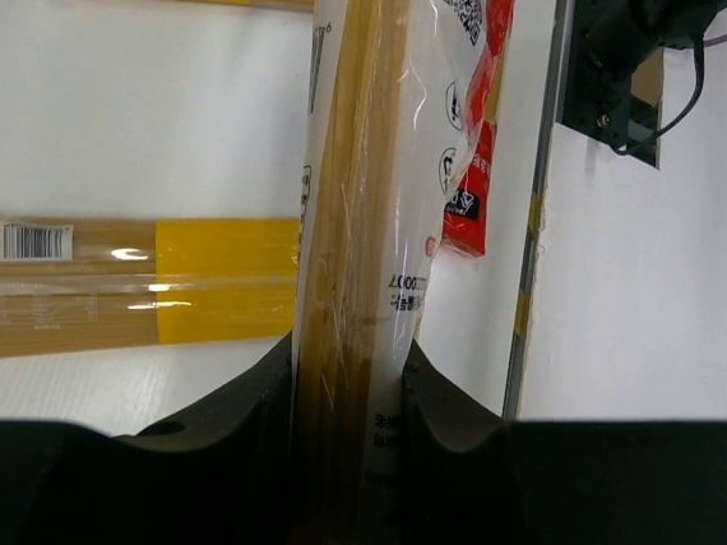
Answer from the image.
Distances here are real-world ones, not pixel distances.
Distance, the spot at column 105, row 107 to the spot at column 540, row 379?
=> 389 mm
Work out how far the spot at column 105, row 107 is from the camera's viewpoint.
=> 347 mm
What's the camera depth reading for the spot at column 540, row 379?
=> 413 mm
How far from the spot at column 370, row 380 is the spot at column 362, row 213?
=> 34 mm
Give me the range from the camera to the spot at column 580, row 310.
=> 440 mm
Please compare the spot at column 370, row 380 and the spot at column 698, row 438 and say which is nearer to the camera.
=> the spot at column 698, row 438
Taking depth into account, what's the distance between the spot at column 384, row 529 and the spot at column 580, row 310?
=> 388 mm
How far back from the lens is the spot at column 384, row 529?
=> 101 mm
